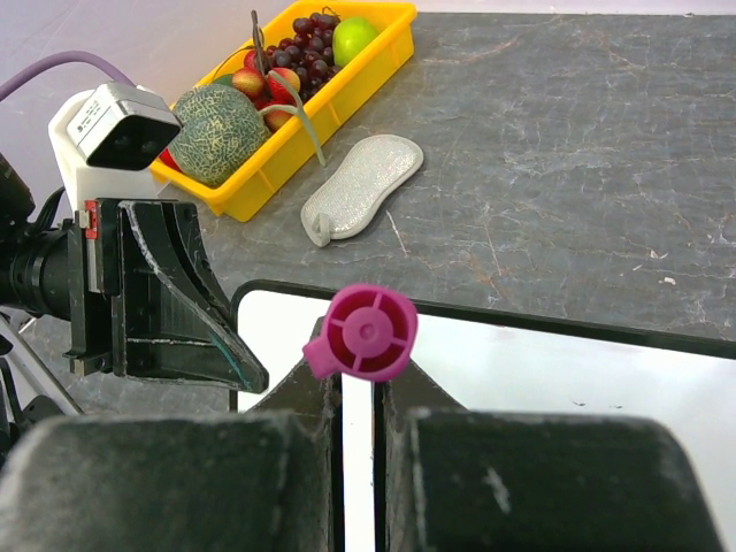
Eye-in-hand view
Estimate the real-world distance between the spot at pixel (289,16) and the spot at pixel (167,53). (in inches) 7.6 in
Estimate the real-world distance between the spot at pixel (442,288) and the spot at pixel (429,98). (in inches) 11.1 in
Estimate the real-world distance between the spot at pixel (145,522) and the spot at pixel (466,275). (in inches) 14.6 in
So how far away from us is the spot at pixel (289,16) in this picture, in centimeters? 69.6 cm
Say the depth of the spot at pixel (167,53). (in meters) 0.648 m
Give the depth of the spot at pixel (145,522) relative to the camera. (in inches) 1.4 in
